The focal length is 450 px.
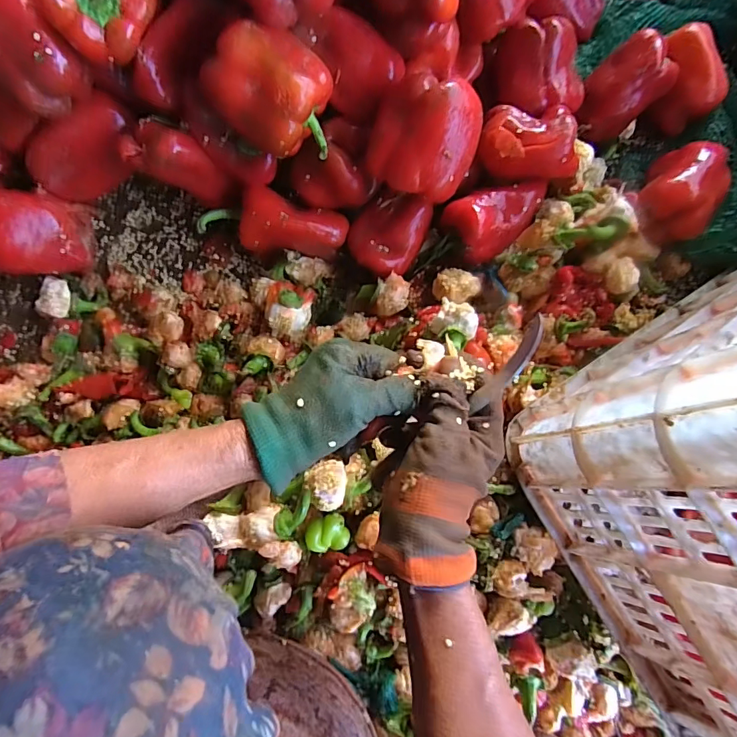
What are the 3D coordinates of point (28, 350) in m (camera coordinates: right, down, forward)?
(-0.363, -0.019, 0.477)

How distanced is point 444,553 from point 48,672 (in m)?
0.204

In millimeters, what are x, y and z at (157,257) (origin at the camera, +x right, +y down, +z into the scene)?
(-235, -123, 497)

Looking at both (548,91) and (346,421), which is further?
(548,91)

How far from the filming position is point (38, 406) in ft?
1.471

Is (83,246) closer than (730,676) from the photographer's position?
No

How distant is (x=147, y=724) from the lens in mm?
110

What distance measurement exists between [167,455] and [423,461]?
5.88 inches

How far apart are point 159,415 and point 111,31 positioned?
31.9 cm

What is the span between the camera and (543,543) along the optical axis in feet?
1.292

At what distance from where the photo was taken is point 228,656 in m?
0.138

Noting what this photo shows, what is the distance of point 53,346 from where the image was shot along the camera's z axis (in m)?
0.447

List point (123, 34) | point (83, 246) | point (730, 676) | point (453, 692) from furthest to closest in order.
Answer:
point (83, 246) → point (123, 34) → point (730, 676) → point (453, 692)

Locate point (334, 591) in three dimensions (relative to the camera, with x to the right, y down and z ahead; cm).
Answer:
(-3.0, 19.7, 39.6)

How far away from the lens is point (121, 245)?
1.607 ft

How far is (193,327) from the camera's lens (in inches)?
18.80

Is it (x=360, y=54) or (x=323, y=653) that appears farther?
(x=323, y=653)

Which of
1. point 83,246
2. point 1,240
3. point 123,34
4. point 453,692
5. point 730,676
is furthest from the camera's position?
point 83,246

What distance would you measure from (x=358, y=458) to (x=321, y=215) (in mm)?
249

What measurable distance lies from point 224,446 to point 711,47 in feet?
1.897

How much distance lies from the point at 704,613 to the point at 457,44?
19.37 inches

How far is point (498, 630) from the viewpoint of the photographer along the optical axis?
384 millimetres

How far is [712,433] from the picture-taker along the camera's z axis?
236 mm
